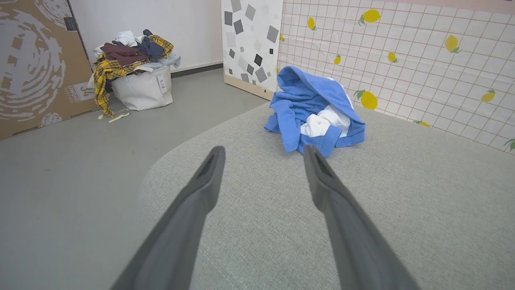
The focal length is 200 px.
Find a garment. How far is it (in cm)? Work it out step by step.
Location: (315, 120)
Endpoints: (270, 103), (364, 129)
Size in the image = √((364 − 270)² + (129 − 103)²) = 98 px
True size ≈ 17.0 cm
Depth = focal length × true size / size in the image = 200 × 17.0 / 98 = 34.7 cm
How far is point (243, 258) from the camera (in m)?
0.21
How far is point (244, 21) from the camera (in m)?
1.28
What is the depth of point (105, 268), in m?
0.54
